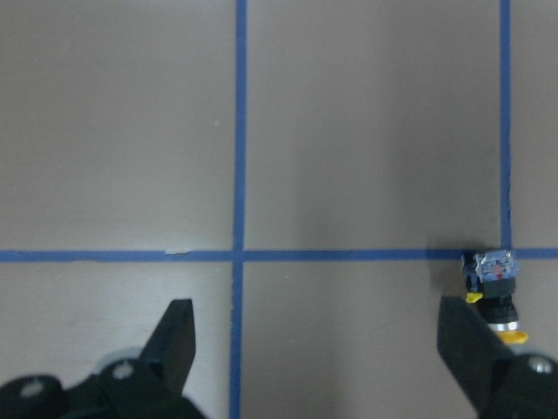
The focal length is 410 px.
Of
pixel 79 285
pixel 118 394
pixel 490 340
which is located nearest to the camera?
pixel 118 394

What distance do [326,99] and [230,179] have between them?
0.111m

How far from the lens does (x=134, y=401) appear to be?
0.086m

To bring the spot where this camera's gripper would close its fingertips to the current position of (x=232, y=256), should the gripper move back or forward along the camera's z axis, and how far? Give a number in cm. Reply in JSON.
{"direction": "forward", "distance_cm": 19.7}

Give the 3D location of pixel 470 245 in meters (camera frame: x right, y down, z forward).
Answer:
(0.164, 0.033, 0.362)

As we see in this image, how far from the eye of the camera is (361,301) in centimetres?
35.7

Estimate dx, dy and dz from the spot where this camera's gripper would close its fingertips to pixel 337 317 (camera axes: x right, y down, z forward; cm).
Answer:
(3.4, 5.7, 19.7)

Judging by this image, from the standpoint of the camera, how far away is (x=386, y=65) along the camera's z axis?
0.365 metres

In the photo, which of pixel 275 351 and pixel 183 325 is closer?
pixel 183 325

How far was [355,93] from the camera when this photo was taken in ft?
1.194

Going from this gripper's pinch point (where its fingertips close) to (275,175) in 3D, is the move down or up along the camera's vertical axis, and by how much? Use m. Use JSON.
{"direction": "up", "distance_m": 0.068}

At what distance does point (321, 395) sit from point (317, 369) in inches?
0.89

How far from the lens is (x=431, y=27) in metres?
0.368

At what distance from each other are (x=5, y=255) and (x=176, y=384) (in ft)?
1.029

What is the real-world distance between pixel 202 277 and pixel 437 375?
0.222 metres

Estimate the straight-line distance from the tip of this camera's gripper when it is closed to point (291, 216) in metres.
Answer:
0.202

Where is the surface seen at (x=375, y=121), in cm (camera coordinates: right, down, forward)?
(7.9, -7.7, 36.4)

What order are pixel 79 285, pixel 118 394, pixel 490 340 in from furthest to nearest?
1. pixel 79 285
2. pixel 490 340
3. pixel 118 394

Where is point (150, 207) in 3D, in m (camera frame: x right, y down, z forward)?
(-0.119, -0.001, 0.356)

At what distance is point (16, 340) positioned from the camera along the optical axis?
0.349m

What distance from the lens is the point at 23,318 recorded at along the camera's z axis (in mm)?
350

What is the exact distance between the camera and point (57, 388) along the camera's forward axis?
9.5cm

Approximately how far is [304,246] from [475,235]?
15.3 cm

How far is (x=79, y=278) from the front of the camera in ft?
1.157

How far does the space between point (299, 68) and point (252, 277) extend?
0.621 feet

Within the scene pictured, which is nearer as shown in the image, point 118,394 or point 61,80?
point 118,394
